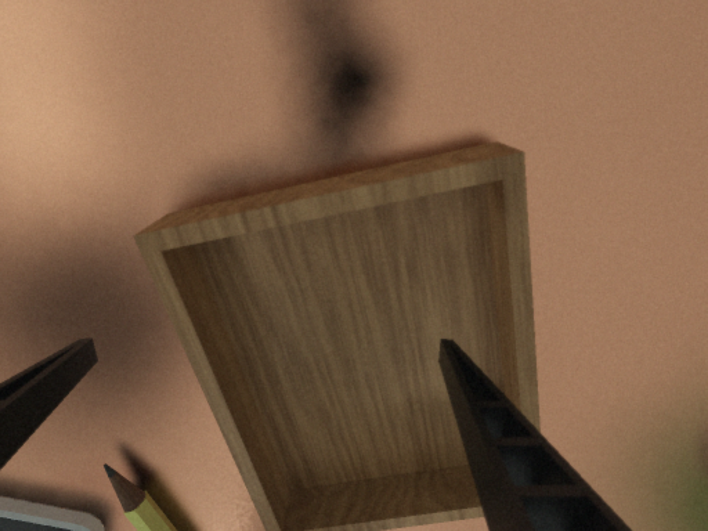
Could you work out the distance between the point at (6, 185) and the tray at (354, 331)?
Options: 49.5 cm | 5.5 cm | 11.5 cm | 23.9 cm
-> 11.5 cm
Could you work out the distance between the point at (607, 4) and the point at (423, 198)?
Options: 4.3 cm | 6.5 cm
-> 6.5 cm
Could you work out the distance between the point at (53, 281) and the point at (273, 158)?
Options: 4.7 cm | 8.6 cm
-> 8.6 cm
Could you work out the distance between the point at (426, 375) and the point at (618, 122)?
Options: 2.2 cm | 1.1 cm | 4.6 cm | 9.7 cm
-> 9.7 cm
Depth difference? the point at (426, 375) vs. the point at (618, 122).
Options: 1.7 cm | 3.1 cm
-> 3.1 cm
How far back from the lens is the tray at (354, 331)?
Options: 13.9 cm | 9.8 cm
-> 13.9 cm
